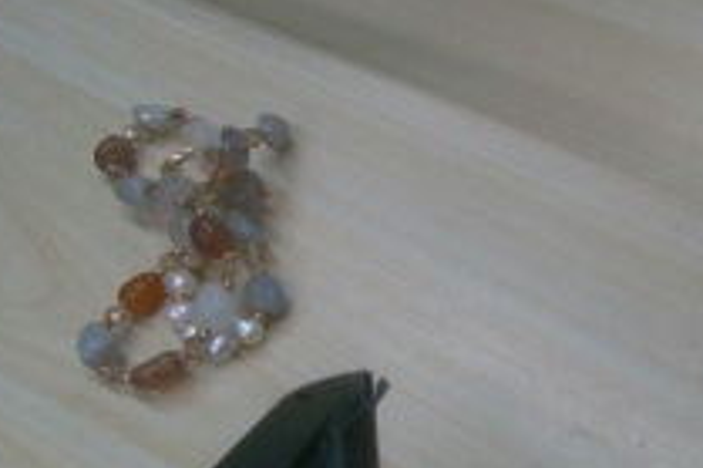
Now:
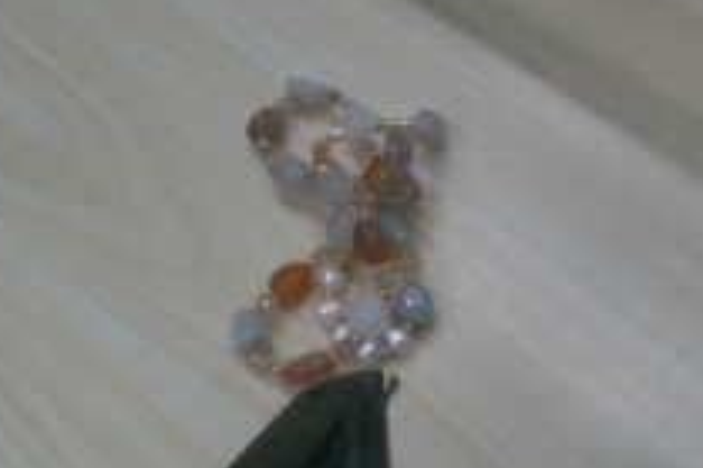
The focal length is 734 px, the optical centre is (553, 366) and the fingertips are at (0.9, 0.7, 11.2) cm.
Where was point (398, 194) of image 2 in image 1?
[240, 191]
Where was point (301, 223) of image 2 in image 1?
[154, 239]
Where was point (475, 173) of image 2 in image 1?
[324, 168]
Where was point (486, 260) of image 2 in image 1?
[337, 246]
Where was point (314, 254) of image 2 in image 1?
[161, 261]
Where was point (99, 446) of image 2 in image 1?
out of view
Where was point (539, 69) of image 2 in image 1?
[383, 69]
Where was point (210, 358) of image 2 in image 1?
[64, 380]
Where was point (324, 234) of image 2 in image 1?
[170, 240]
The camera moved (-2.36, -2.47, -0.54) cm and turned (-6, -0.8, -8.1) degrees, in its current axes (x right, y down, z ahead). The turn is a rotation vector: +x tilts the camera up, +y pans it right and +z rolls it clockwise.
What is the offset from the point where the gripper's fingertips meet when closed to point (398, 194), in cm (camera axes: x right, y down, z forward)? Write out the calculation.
In image 1: (240, 191)
Lens distortion: small
With the camera's turn undone = (240, 191) rotated by (6, 0.8, 8.1) degrees = (276, 65)
Parallax in y = 65 - 194 = -129 px
Pixels from centre = 65 - 366 = -301 px
Depth = (focal length × move down - pixels from centre × move ahead) / parallax = (734 × (-2.47) - (-301) × (-0.54)) / (-129) = (-1812.98 - 162.54) / (-129) = -1975.52 / (-129) = 15.3 cm
Right of the camera = (x - centre x) × depth / focal length = (398 - 553) × 15.3 / 734 = -3.2 cm
Down from the camera = (y - centre y) × depth / focal length = (194 - 366) × 15.3 / 734 = -3.6 cm
Offset = (right, down, depth) - fingertips = (-3.2, -3.6, 15.3) - (0.9, 0.7, 11.2) = (-4.1, -4.3, 4.1) cm
Between the fingers? no
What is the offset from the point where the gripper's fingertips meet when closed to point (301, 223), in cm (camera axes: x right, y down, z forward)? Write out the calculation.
In image 1: (154, 239)
Lens distortion: small
With the camera's turn undone = (154, 239) rotated by (6, 0.8, 8.1) degrees = (184, 104)
Parallax in y = 104 - 223 = -119 px
Pixels from centre = 104 - 366 = -262 px
Depth = (focal length × move down - pixels from centre × move ahead) / parallax = (734 × (-2.47) - (-262) × (-0.54)) / (-119) = (-1812.98 - 141.48) / (-119) = -1954.46 / (-119) = 16.4 cm
Right of the camera = (x - centre x) × depth / focal length = (301 - 553) × 16.4 / 734 = -5.6 cm
Down from the camera = (y - centre y) × depth / focal length = (223 - 366) × 16.4 / 734 = -3.2 cm
Offset = (right, down, depth) - fingertips = (-5.6, -3.2, 16.4) - (0.9, 0.7, 11.2) = (-6.5, -3.9, 5.2) cm
Between the fingers? no
